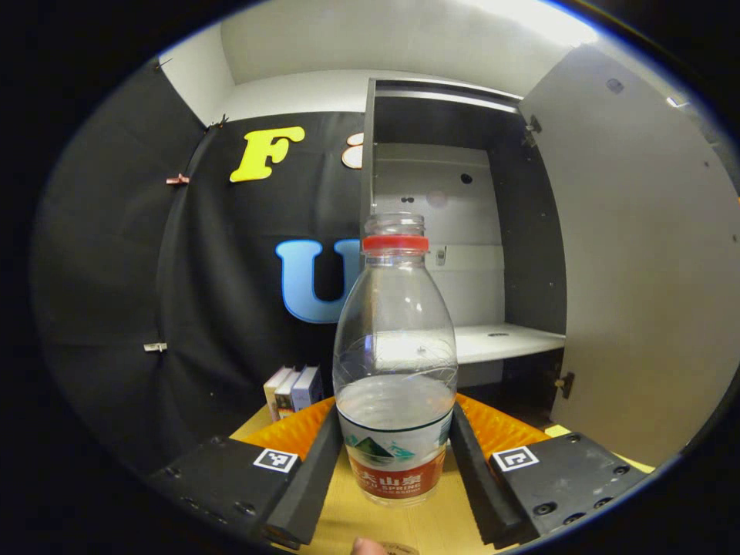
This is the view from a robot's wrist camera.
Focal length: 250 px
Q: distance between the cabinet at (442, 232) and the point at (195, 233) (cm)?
~85.5 centimetres.
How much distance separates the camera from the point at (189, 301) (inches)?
~28.5 inches.
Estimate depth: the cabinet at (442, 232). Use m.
~0.625 metres.
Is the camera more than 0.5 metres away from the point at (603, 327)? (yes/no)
No.
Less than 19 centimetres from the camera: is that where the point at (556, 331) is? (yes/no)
No.
